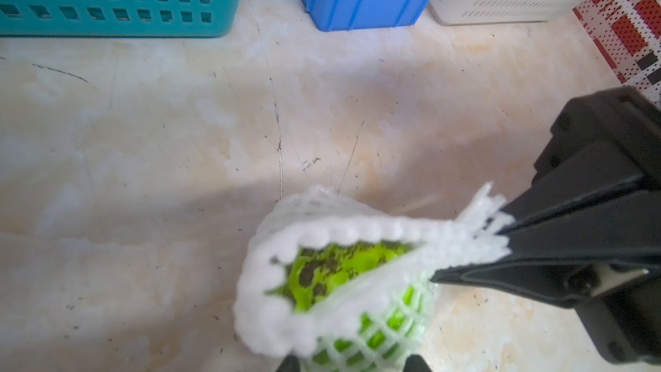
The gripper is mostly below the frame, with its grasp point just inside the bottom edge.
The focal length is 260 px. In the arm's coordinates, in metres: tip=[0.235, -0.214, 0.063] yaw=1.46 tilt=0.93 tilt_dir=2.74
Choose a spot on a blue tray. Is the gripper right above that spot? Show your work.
Blue tray: at (338, 11)
Going straight down, the gripper lands at: (316, 361)
Gap right in the image ≈ -0.001 m
Gap up in the image ≈ 0.235 m
Image right, in the arm's axes = (cos(yaw), sin(yaw)) = (cos(1.46), sin(1.46)) = (0.111, 0.994)
Image up, in the arm's axes = (-sin(yaw), cos(yaw)) = (-0.994, 0.111)
Move = gap right × image right + gap up × image up = -0.001 × (0.111, 0.994) + 0.235 × (-0.994, 0.111) = (-0.234, 0.025) m
Target = tip + move = (0.235, -0.214) + (-0.234, 0.025) = (0.001, -0.189) m
Distance to move = √((-0.234)² + 0.025²) = 0.235 m
Lined up (within 0.02 m)? 0.235 ≥ 0.02, so no
